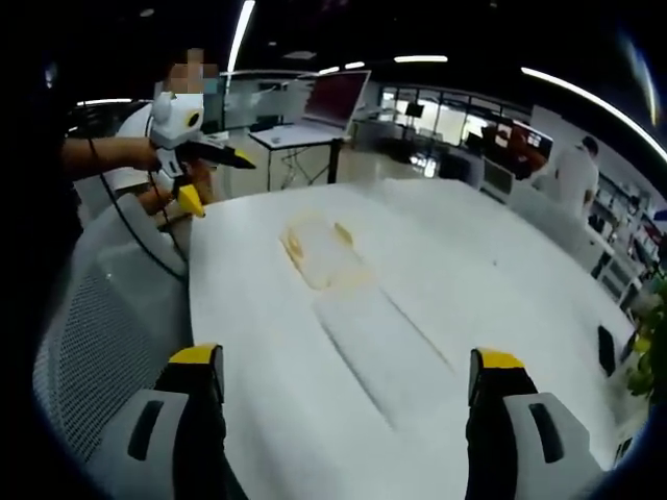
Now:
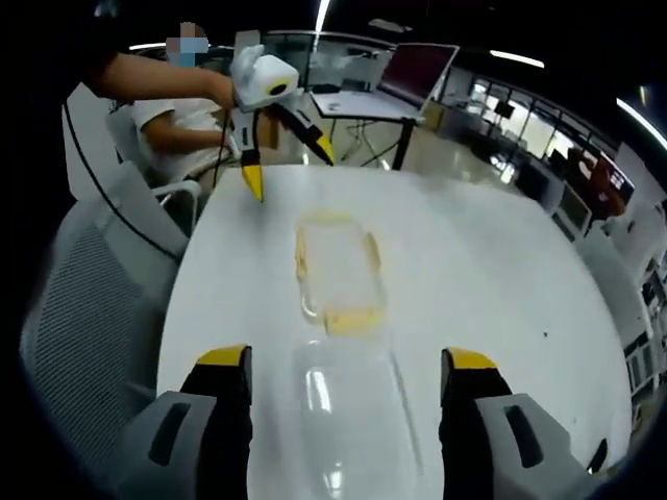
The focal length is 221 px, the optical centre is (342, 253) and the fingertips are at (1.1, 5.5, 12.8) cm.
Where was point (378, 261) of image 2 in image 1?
[350, 240]
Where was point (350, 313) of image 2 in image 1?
[343, 277]
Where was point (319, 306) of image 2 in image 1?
[321, 284]
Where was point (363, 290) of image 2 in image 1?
[347, 262]
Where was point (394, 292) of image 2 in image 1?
[373, 261]
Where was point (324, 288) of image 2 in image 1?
[319, 267]
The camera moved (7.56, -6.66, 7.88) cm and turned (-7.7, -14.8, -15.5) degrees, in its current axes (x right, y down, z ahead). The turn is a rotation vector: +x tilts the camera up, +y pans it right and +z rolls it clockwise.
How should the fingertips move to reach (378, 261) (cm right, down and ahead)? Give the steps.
In image 1: (350, 240)
Lens distortion: small
With the camera's turn undone = (350, 240) rotated by (7.7, 14.8, 15.5) degrees = (417, 220)
Disparity in y = 220 - 261 = -41 px
Pixels from centre = 220 - 253 = -33 px
Depth = (focal length * move down - pixels from centre * move ahead) / disparity = (221 * (-6.66) - (-33) * 7.88) / (-41) = (-1471.86 - (-260.04)) / (-41) = -1211.82 / (-41) = 29.6 cm
Right of the camera ~ 4.9 cm
Down from the camera ~ 1.2 cm
Offset = (right, down, depth) - fingertips = (4.9, 1.2, 29.6) - (1.1, 5.5, 12.8) = (3.8, -4.3, 16.8) cm
Between the fingers? no
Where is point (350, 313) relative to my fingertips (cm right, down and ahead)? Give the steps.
In image 1: (343, 277)
Lens distortion: small
With the camera's turn undone = (343, 277) rotated by (7.7, 14.8, 15.5) degrees = (398, 255)
Disparity in y = 255 - 313 = -58 px
Pixels from centre = 255 - 253 = 2 px
Depth = (focal length * move down - pixels from centre * move ahead) / disparity = (221 * (-6.66) - 2 * 7.88) / (-58) = (-1471.86 - 15.76) / (-58) = -1487.62 / (-58) = 25.6 cm
Right of the camera ~ 0.9 cm
Down from the camera ~ 7.2 cm
Offset = (right, down, depth) - fingertips = (0.9, 7.2, 25.6) - (1.1, 5.5, 12.8) = (-0.2, 1.7, 12.8) cm
Between the fingers? no
